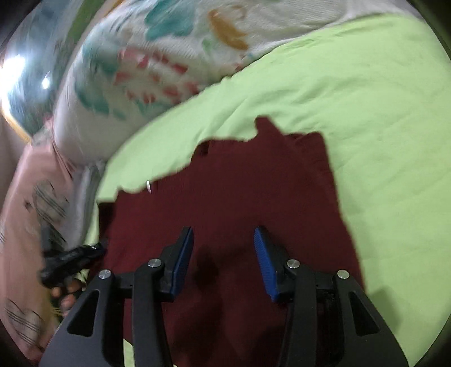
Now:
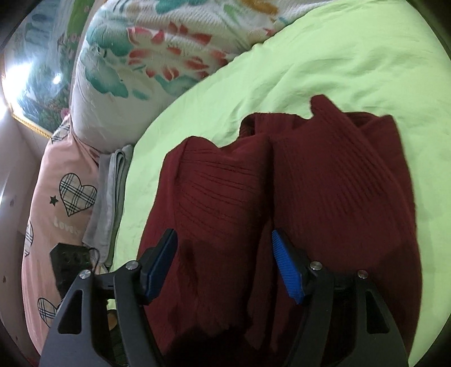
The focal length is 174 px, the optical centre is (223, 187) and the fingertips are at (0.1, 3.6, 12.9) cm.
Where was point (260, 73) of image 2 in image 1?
[223, 103]
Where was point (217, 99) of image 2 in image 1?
[184, 125]
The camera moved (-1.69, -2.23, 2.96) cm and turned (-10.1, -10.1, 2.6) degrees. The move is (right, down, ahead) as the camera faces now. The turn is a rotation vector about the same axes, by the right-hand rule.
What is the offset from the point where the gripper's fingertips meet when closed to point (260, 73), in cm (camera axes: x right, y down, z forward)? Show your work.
Same point in image 1: (223, 103)
Lens distortion: too large to triangulate
Estimated depth ≈ 19.9 cm
Right of the camera ≈ 5.2 cm
Down from the camera ≈ -15.7 cm
Offset = (right, down, depth) - fingertips = (5.2, -15.7, 19.9) - (0.1, 3.6, 12.9) = (5.1, -19.3, 7.0) cm
Between the fingers? no
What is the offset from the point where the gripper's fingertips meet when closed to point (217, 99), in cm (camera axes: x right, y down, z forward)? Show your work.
Same point in image 1: (184, 125)
Lens distortion: small
With the camera's turn undone = (184, 125) rotated by (10.1, 10.1, -2.6) degrees = (210, 91)
Parallax in y = 91 - 99 = -8 px, too small to triangulate
Estimated depth ≈ 27.0 cm
Right of the camera ≈ -1.1 cm
Down from the camera ≈ -15.0 cm
Offset = (right, down, depth) - fingertips = (-1.1, -15.0, 27.0) - (0.1, 3.6, 12.9) = (-1.2, -18.6, 14.1) cm
Between the fingers? no
